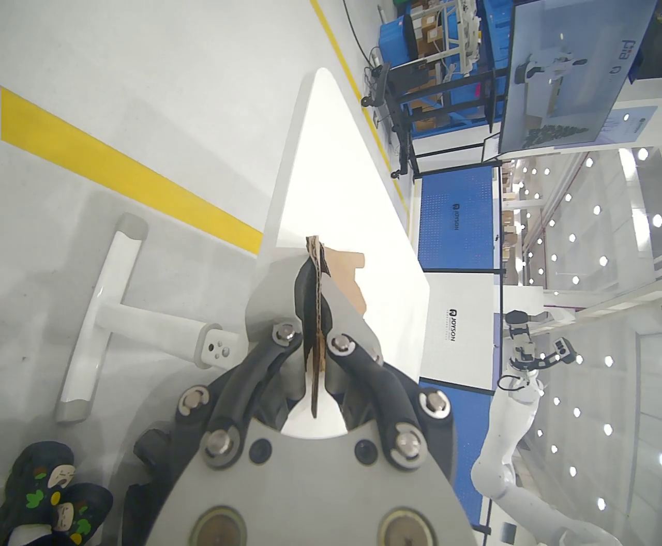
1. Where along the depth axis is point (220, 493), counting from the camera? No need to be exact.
0.05m
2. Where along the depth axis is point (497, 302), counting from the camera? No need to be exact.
2.94m
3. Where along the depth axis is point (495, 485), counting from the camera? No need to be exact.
0.67m
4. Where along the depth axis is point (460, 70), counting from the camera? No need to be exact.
2.09m
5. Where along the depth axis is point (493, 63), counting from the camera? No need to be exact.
2.28m
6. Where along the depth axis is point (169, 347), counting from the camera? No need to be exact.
0.37m
